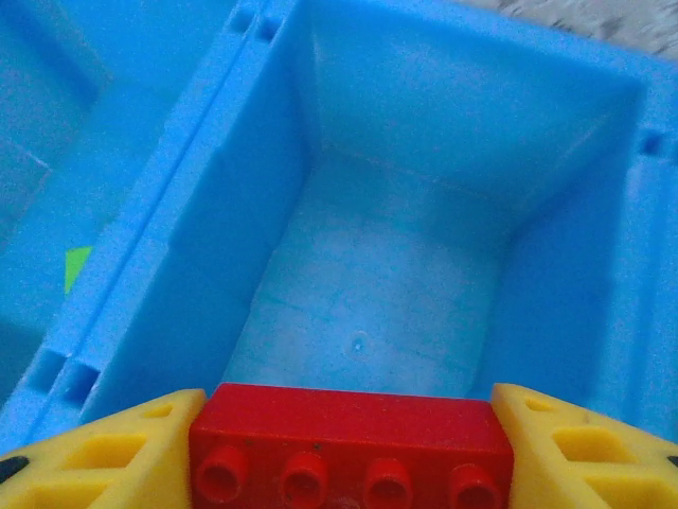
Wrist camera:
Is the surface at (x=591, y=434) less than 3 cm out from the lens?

no

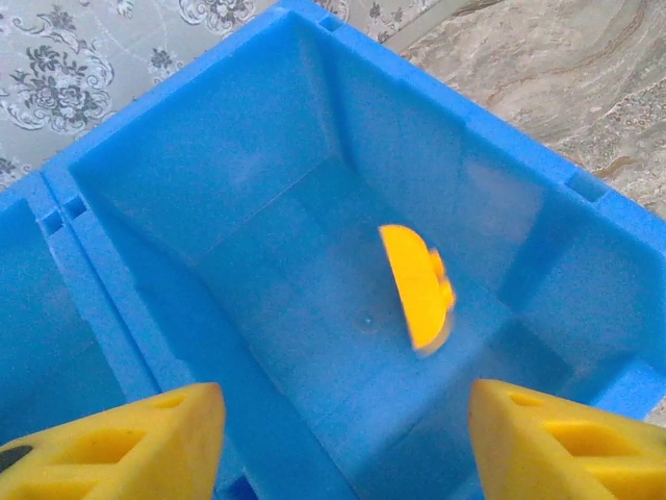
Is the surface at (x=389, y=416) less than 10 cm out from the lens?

no

